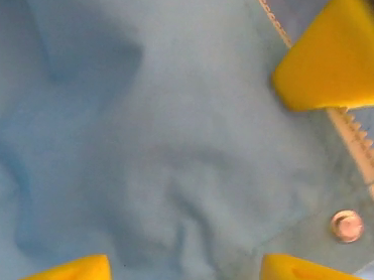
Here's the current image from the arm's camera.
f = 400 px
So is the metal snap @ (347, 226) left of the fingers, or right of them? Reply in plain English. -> To bring the tool in line with the metal snap @ (347, 226), nudge it right.
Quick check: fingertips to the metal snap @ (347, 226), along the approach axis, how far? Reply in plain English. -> For the fingertips to be even with the metal snap @ (347, 226), the arm must advance 3 centimetres.
